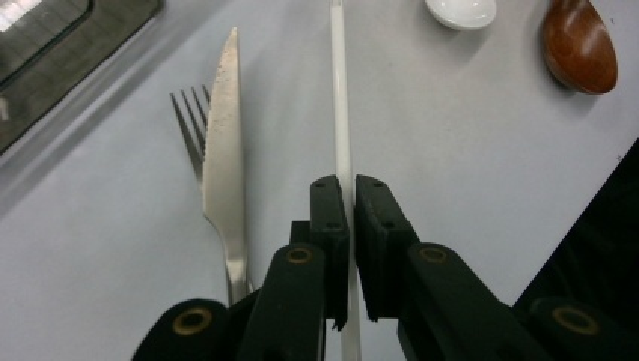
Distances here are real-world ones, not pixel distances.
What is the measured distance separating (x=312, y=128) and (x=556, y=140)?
0.148 meters

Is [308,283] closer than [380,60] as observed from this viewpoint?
Yes

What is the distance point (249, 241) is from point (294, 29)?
128 mm

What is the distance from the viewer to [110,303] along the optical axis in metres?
0.169

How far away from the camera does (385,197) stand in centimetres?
8.9

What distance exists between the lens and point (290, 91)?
191 millimetres

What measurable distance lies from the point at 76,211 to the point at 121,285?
0.047m

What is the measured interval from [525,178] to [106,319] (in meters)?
0.245

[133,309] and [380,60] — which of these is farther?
[380,60]

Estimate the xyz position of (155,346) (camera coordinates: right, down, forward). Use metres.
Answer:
(-0.025, 0.026, 0.050)

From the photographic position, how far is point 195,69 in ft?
0.620

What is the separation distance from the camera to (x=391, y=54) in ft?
0.650

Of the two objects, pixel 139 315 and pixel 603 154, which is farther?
pixel 603 154

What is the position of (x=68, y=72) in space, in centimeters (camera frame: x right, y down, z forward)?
(-13.1, -5.7, 17.0)

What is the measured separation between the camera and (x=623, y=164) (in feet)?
0.776

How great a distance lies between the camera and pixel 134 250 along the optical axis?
0.568 ft

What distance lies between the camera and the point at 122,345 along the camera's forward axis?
16.6cm

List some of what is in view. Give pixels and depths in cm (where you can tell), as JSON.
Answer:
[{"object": "fork", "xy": [190, 146], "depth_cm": 18.2}, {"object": "white chopstick", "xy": [339, 91]}, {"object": "metal knife", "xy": [225, 143], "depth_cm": 16.3}]
